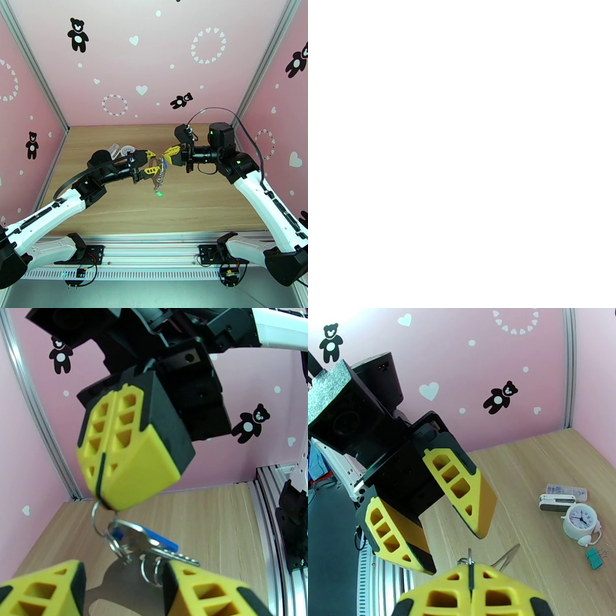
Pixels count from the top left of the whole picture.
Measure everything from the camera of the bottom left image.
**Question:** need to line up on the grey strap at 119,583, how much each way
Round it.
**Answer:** left: 1 cm, down: 37 cm

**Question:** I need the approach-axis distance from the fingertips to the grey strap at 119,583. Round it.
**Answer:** approx. 21 cm

